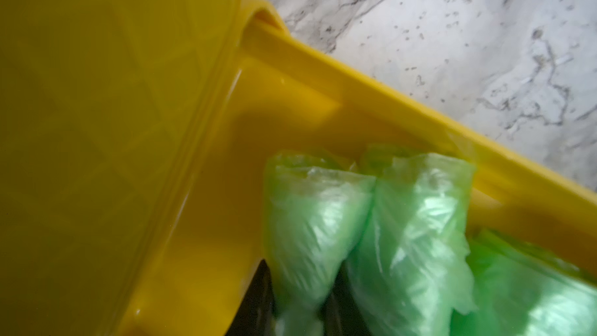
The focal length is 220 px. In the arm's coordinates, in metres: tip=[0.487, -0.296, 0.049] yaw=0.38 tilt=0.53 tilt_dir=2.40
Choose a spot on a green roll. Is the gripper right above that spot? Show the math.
Green roll: at (303, 232)
Going straight down, the gripper lands at: (293, 267)
Offset right in the image: about 0.010 m
Offset up in the image: about 0.024 m
Image right, in the arm's axes = (cos(yaw), sin(yaw)) = (cos(0.38), sin(0.38)) = (0.929, 0.371)
Image up, in the arm's axes = (-sin(yaw), cos(yaw)) = (-0.371, 0.929)
Move = offset right * image right + offset up * image up = 0.010 * (0.929, 0.371) + 0.024 * (-0.371, 0.929) = (0.000, 0.026) m
Goal = tip + move = (0.487, -0.296) + (0.000, 0.026) = (0.487, -0.270) m
Length of the move = sqrt(0.000^2 + 0.026^2) = 0.026 m
Lined up (within 0.02 m)? 0.026 >= 0.02, so no
